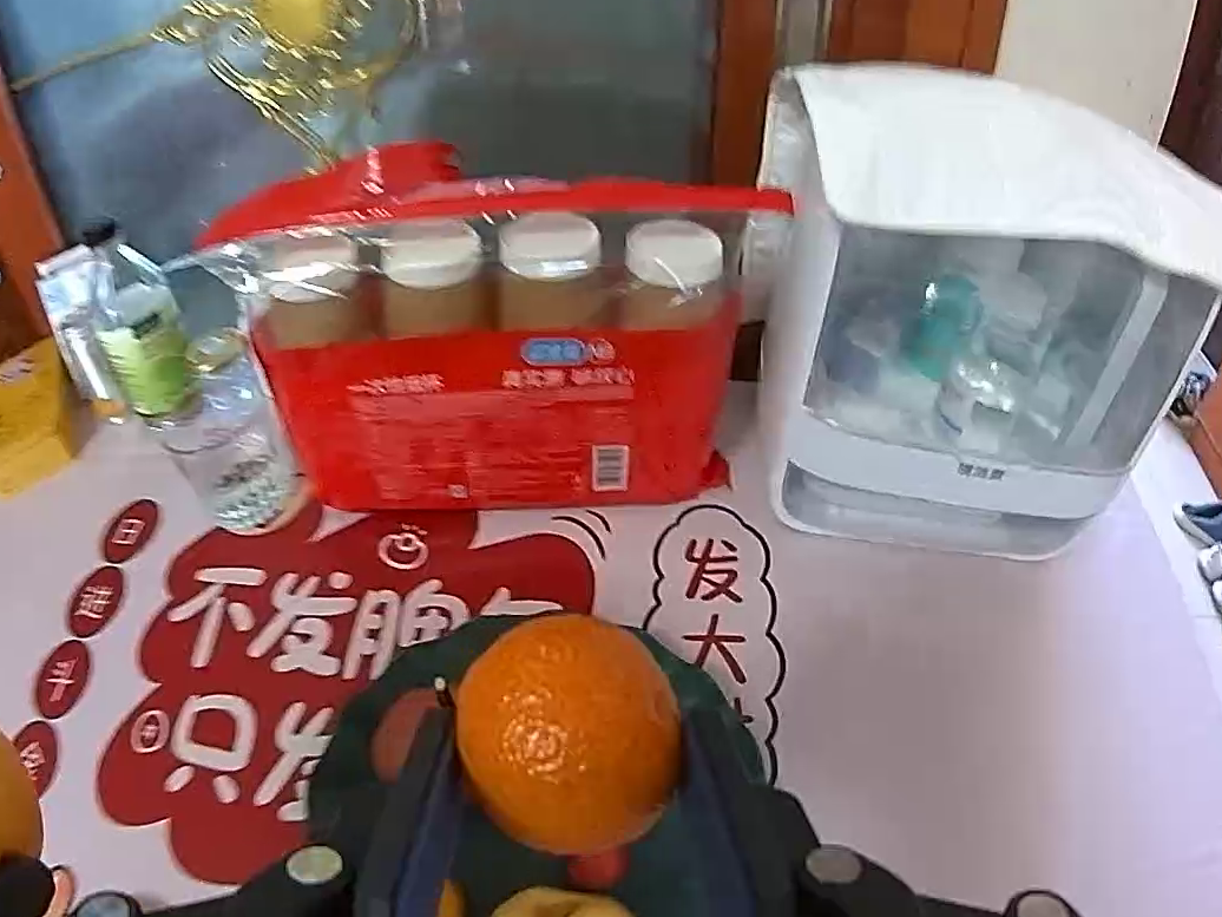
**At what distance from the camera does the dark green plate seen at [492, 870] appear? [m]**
0.340 m.

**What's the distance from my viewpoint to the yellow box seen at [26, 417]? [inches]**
20.7 in or so.

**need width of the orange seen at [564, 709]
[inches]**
Around 1.3 in across.

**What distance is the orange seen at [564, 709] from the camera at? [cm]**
Close to 10.0 cm.

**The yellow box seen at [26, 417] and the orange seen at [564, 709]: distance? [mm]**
Just about 675 mm.

